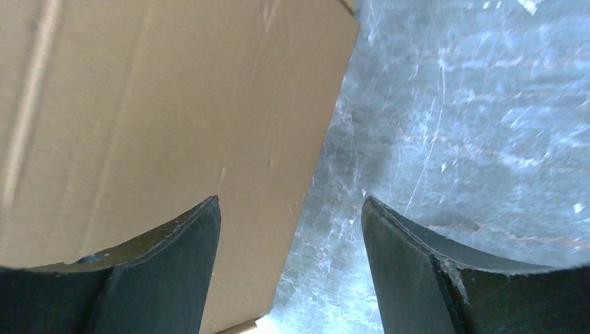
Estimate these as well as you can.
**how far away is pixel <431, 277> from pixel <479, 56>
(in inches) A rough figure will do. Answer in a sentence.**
The distance is about 7 inches.

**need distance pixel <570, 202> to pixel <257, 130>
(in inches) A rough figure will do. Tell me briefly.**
7 inches

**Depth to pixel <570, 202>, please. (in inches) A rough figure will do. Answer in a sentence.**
The depth is 7 inches.

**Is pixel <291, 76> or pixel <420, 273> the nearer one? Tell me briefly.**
Going with pixel <420, 273>.

